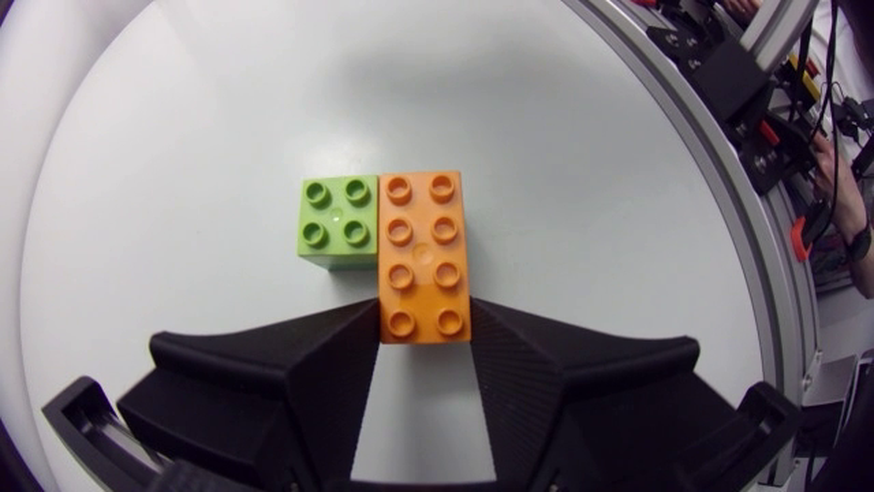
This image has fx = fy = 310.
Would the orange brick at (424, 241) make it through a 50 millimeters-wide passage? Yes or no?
Yes

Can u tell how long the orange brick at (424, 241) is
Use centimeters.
6.3 centimeters

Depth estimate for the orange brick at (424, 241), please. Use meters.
0.112 meters

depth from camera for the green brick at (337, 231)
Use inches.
4.5 inches

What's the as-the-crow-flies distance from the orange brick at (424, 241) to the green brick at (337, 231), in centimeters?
3.3 centimeters

